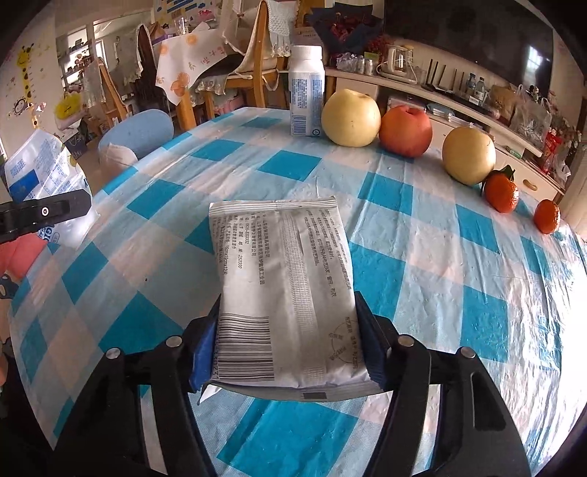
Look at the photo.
Q1. How far away from the viewer does the spot at 375,417 sit (mm)?
A1. 86 millimeters

Q2. The spot at 365,360 and the spot at 285,127: which one is nearer to the camera?
A2. the spot at 365,360

Q3. Farther one, the spot at 284,271 or the spot at 125,222?
A3. the spot at 125,222

Q4. Is the spot at 128,84 at less than 2000 millimeters from the camera?
A4. yes

Q5. Is the spot at 433,394 less than 46 millimeters from the camera?
A5. no

Q6. Next, the distance between the spot at 375,417 and the spot at 125,222. In mm, please.
A6. 262 millimeters

